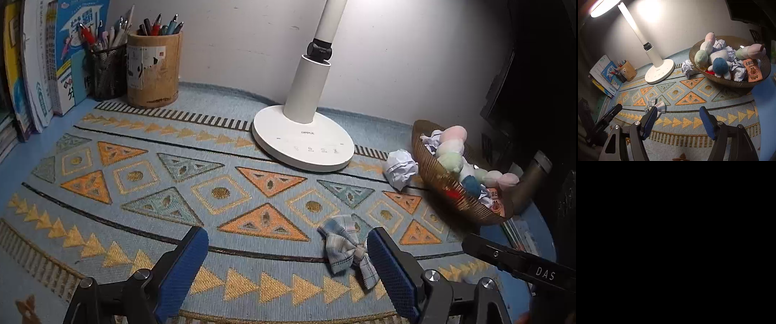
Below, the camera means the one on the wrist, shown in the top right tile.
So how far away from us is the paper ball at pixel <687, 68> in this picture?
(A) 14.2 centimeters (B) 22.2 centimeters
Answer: (B) 22.2 centimeters
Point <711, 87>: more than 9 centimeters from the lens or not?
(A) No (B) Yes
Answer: (B) Yes
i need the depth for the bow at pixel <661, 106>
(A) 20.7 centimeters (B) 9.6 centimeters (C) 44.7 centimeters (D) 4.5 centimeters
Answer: (A) 20.7 centimeters
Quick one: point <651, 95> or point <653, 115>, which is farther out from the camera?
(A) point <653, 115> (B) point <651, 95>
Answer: (B) point <651, 95>
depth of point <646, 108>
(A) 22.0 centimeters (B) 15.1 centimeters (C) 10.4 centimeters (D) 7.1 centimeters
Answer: (A) 22.0 centimeters
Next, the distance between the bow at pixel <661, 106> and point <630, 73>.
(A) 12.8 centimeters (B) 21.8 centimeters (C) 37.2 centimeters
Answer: (C) 37.2 centimeters
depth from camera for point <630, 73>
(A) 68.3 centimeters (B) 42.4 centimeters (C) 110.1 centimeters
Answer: (B) 42.4 centimeters
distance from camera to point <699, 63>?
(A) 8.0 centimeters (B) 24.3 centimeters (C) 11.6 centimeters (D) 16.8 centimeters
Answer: (D) 16.8 centimeters
